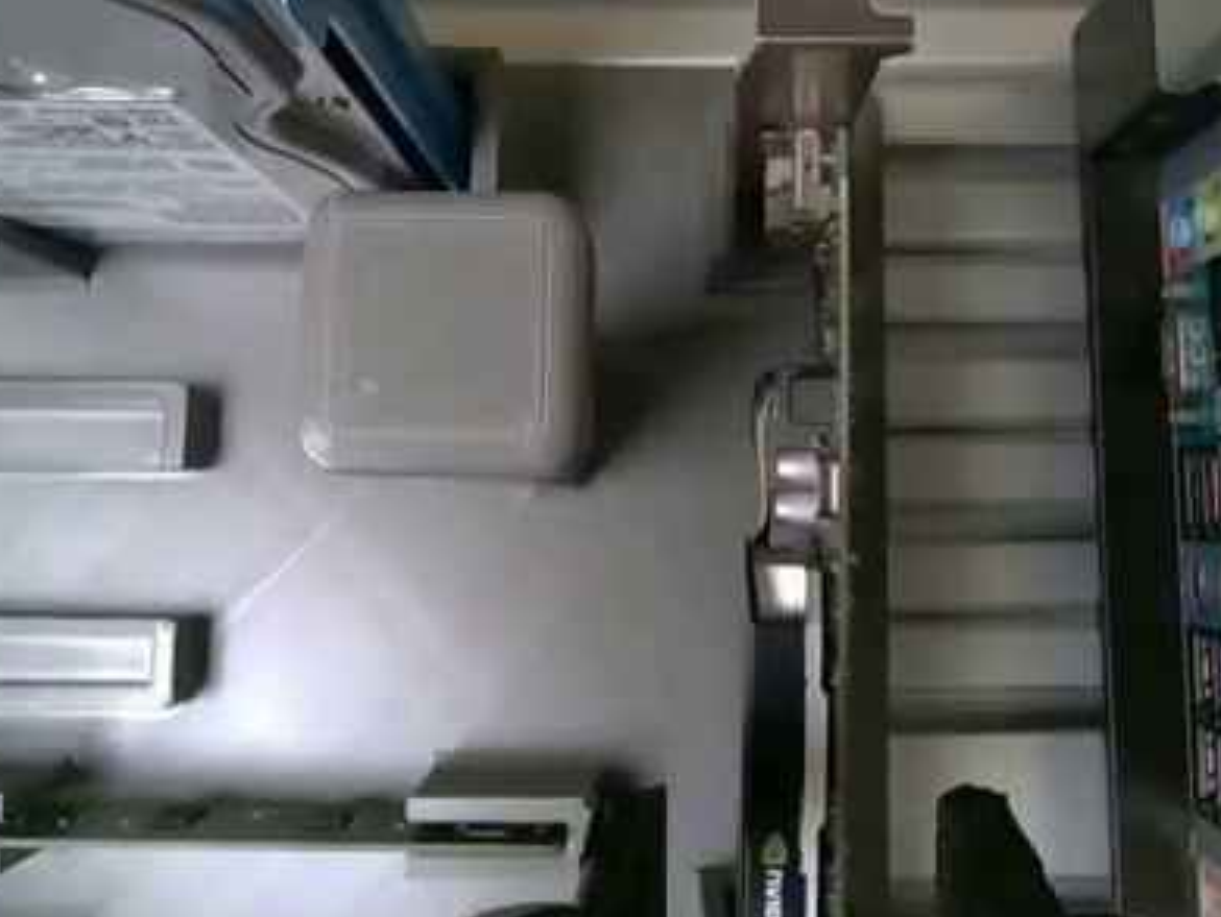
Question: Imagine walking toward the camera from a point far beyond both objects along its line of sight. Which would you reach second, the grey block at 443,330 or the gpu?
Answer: The grey block

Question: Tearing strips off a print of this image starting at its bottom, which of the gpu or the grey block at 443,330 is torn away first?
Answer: The gpu

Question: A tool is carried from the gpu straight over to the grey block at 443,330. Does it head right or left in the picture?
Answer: Left

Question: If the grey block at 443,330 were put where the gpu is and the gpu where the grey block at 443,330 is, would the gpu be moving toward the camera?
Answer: Yes

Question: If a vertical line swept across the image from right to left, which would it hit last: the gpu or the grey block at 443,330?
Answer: The grey block

